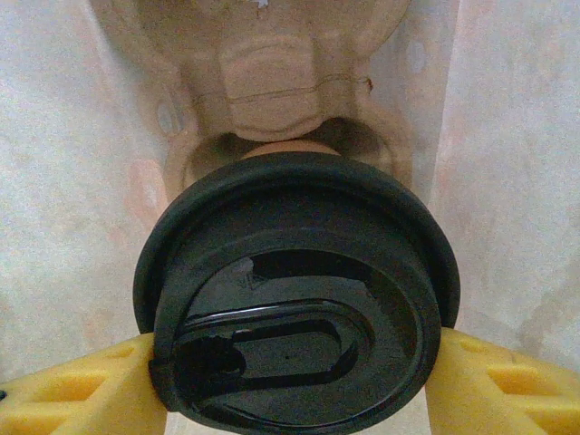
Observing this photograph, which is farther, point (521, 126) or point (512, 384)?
point (521, 126)

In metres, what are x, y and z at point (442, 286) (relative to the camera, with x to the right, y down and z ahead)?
(0.041, 0.019, 0.096)

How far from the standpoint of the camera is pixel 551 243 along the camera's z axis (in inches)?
7.93

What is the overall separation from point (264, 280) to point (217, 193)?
2.3cm

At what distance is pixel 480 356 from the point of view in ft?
0.247

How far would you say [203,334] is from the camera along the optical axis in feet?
0.269

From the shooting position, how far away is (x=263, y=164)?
8.3 centimetres

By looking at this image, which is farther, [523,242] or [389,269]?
[523,242]

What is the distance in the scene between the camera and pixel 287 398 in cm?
9.2

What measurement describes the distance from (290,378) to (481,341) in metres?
0.047

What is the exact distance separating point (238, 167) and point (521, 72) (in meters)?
0.146

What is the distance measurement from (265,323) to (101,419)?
36mm

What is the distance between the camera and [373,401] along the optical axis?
0.093 metres

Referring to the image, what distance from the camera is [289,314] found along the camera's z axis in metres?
0.081

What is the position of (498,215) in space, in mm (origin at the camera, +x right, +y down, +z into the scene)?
(114, -1, 193)

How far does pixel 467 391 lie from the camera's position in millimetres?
70

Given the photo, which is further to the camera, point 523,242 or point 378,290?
point 523,242
